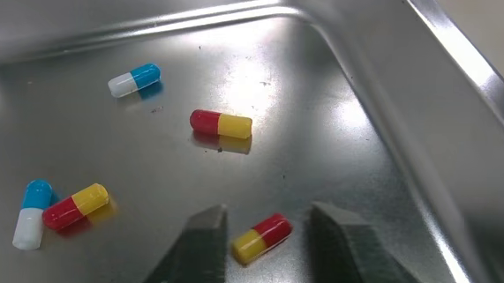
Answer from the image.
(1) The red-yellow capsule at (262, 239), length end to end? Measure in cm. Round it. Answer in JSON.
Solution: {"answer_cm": 2}
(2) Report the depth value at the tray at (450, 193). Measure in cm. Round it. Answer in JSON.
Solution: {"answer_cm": 10}
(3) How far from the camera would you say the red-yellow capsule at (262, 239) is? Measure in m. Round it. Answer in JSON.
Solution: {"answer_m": 0.10}
